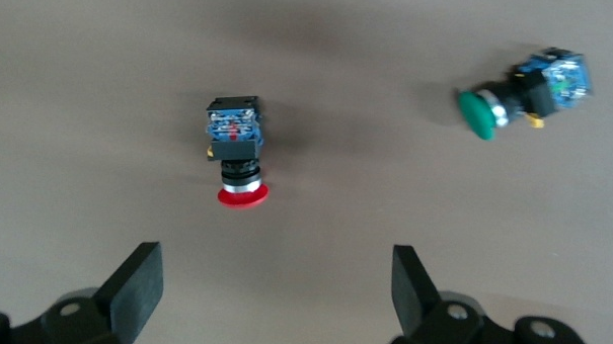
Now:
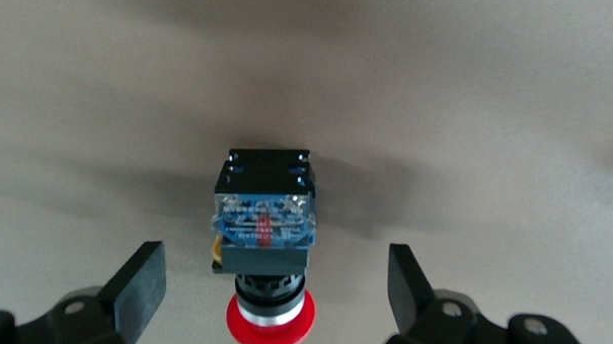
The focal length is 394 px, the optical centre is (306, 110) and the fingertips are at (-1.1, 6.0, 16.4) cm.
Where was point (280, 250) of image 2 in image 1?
[241, 142]
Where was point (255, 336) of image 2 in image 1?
[233, 200]
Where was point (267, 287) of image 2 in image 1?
[237, 167]
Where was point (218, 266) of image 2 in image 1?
[211, 158]
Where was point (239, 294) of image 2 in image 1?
[223, 176]
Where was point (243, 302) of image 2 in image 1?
[225, 179]
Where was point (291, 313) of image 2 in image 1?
[252, 186]
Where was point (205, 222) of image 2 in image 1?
[204, 144]
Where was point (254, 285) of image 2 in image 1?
[230, 167]
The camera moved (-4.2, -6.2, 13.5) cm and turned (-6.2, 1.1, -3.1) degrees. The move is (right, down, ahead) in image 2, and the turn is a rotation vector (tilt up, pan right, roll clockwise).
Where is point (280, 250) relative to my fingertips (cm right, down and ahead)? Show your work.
In image 1: (241, 142)
Lens distortion: small
Without the rotation = (241, 142) rotated by (6.2, -1.1, 3.1) degrees = (233, 96)
Shift in y = 96 - 250 = -154 px
Pixels from centre = 96 - 110 = -14 px
Depth = (focal length · move down - pixels from centre · move ahead) / shift = (394 · (-6.2) - (-14) · 13.5) / (-154) = (-2442.8 - (-189)) / (-154) = -2253.8 / (-154) = 14.6 cm
Right of the camera = (x - centre x) · depth / focal length = (280 - 306) · 14.6 / 394 = -1.0 cm
Down from the camera = (y - centre y) · depth / focal length = (250 - 110) · 14.6 / 394 = 5.2 cm
Offset = (right, down, depth) - fingertips = (-1.0, 5.2, 14.6) - (-1.1, 6.0, 16.4) = (0.1, -0.8, -1.8) cm
Between the fingers? yes
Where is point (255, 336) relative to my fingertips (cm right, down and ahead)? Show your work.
In image 1: (233, 200)
Lens distortion: small
Without the rotation = (233, 200) rotated by (6.2, -1.1, 3.1) degrees = (223, 152)
Shift in y = 152 - 336 = -184 px
Pixels from centre = 152 - 110 = 42 px
Depth = (focal length · move down - pixels from centre · move ahead) / shift = (394 · (-6.2) - 42 · 13.5) / (-184) = (-2442.8 - 567) / (-184) = -3009.8 / (-184) = 16.4 cm
Right of the camera = (x - centre x) · depth / focal length = (255 - 306) · 16.4 / 394 = -2.1 cm
Down from the camera = (y - centre y) · depth / focal length = (336 - 110) · 16.4 / 394 = 9.4 cm
Offset = (right, down, depth) - fingertips = (-2.1, 9.4, 16.4) - (-1.1, 6.0, 16.4) = (-1.0, 3.4, 0.0) cm
Between the fingers? no
